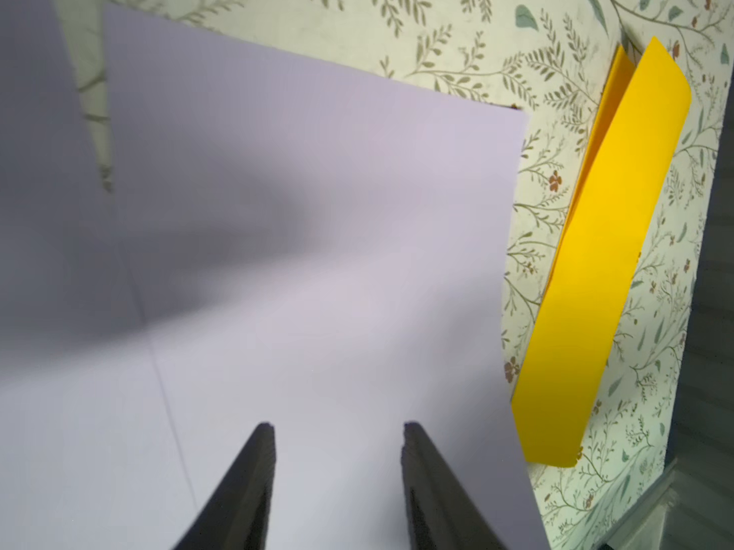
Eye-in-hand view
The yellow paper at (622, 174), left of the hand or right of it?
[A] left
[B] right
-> B
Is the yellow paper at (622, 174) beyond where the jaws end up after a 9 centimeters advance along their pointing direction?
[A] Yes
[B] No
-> A
